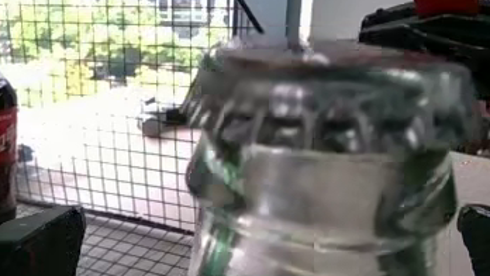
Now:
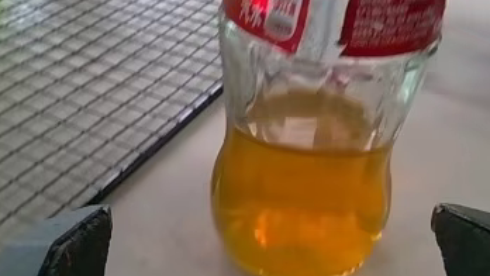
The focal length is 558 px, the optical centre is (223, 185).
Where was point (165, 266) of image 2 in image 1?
out of view
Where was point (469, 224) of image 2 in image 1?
on the gripper
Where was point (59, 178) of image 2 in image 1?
out of view
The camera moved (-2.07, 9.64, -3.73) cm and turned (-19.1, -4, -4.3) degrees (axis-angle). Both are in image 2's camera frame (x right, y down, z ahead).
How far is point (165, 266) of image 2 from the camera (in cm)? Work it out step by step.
Match in image 1: out of view, so can't triangulate
Depth by eye ≈ 16.8 cm
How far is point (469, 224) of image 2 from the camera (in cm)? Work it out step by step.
Match in image 1: it moves with the camera, so can't triangulate
Depth by eye ≈ 8.9 cm
